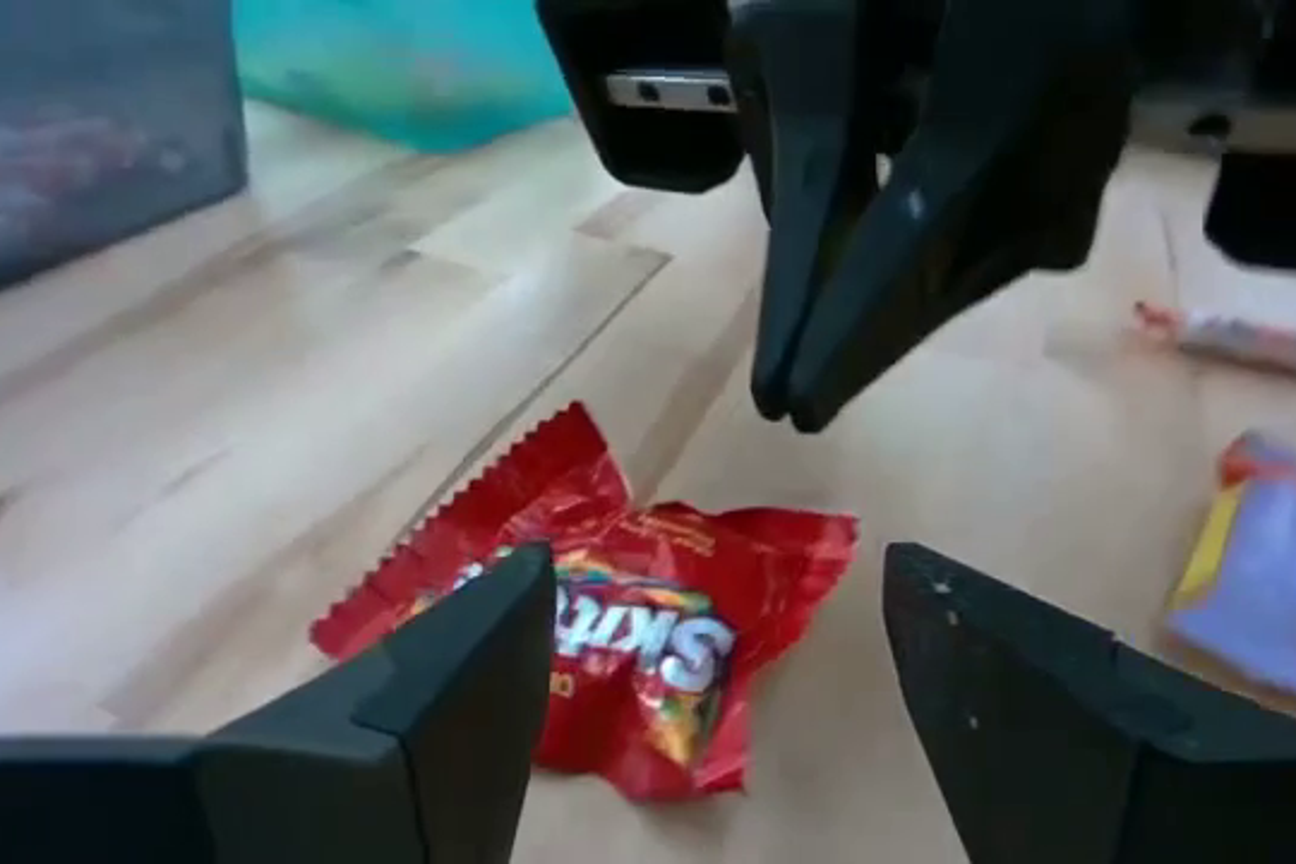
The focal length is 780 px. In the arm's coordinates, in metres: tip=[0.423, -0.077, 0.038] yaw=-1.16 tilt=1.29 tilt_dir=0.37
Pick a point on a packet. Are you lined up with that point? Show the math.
Packet: at (1294, 596)
Spot straight below the gripper: (695, 686)
Offset right in the picture ≈ 0.120 m
Offset up in the picture ≈ 0.027 m
Picture right, in the arm's axes = (cos(yaw), sin(yaw)) = (cos(-1.16), sin(-1.16)) = (0.399, -0.917)
Picture up, in the arm's axes = (-sin(yaw), cos(yaw)) = (0.917, 0.399)
Move = offset right × picture right + offset up × picture up = 0.120 × (0.399, -0.917) + 0.027 × (0.917, 0.399) = (0.073, -0.099) m
Target = tip + move = (0.423, -0.077) + (0.073, -0.099) = (0.496, -0.176) m
Length of the move = √(0.073² + (-0.099)²) = 0.123 m
Lined up (within 0.02 m)? 0.123 ≥ 0.02, so no
